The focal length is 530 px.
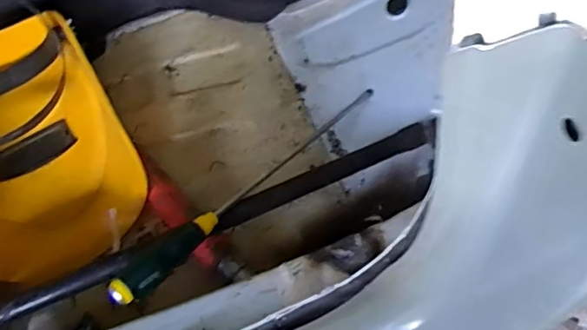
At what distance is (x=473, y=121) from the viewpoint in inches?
10.61

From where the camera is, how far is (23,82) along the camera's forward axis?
717 millimetres

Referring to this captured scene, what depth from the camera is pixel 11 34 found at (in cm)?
70.2

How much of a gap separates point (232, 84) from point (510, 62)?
57.6cm

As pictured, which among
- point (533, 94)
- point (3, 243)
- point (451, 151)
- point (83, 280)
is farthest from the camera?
point (3, 243)

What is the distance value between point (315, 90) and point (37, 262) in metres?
0.432

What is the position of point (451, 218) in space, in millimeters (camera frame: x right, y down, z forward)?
(105, 36, 355)

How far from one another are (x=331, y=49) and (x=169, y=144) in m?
0.273

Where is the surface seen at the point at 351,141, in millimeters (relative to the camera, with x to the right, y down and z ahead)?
(78, -31, 721)

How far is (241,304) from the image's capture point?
20.18 inches

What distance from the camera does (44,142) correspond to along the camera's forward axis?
73.4cm

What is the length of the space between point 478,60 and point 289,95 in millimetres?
523

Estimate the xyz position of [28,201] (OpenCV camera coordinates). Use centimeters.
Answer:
(-34.7, 4.7, 69.4)

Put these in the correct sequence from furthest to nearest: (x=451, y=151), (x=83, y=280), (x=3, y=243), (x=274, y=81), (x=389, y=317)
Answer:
(x=274, y=81), (x=3, y=243), (x=83, y=280), (x=389, y=317), (x=451, y=151)

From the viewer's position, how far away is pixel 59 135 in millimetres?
742

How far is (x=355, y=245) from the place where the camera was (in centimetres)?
53.5

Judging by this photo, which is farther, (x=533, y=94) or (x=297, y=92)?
(x=297, y=92)

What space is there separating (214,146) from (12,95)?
0.277 metres

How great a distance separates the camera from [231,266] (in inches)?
24.07

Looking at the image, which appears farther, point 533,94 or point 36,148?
point 36,148

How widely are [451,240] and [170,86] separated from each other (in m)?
0.534

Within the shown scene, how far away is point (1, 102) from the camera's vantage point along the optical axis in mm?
714

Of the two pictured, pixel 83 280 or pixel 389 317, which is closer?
pixel 389 317
